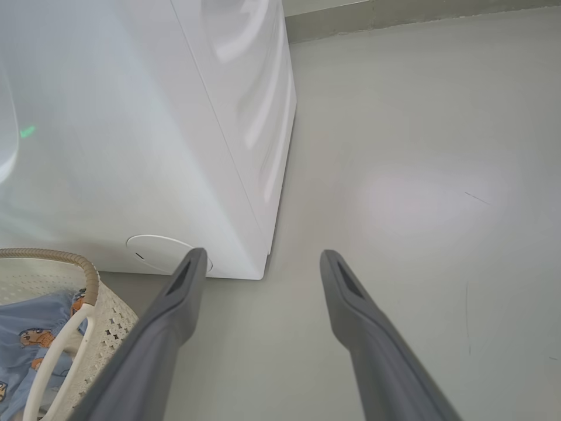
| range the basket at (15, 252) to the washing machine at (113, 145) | 27.6 cm. |
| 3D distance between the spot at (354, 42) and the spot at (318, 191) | 52.4 cm. |
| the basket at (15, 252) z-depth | 34.1 cm. |
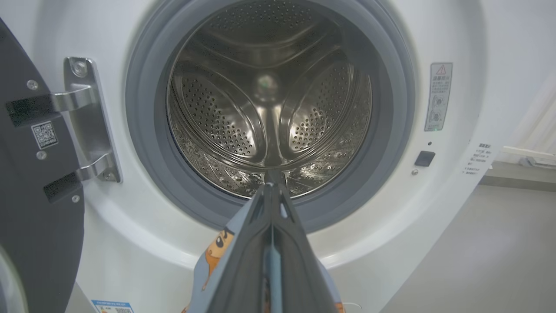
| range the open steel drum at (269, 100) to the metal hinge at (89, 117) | 37.3 cm. |
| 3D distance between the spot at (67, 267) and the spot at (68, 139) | 13.0 cm. |
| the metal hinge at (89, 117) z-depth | 20.1 cm. |
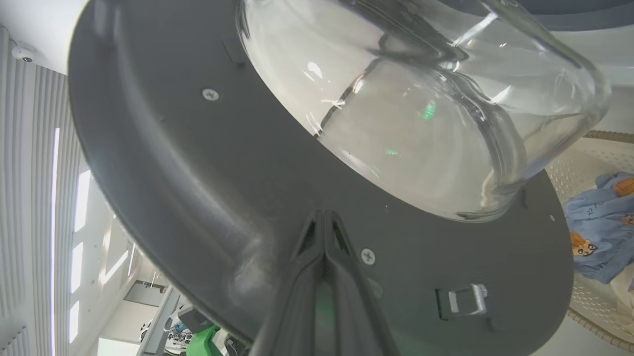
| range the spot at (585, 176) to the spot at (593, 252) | 13.4 cm. |
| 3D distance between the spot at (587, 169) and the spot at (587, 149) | 4.1 cm. |
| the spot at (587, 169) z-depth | 40.1 cm. |
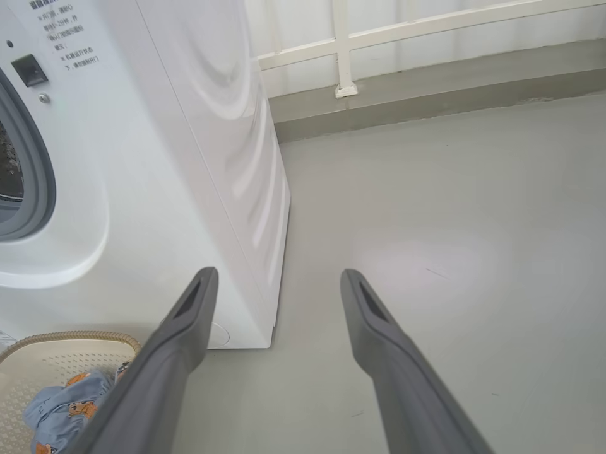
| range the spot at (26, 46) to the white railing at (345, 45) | 92.2 cm. |
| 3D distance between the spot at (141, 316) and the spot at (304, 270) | 30.5 cm. |
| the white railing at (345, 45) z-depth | 96.5 cm. |
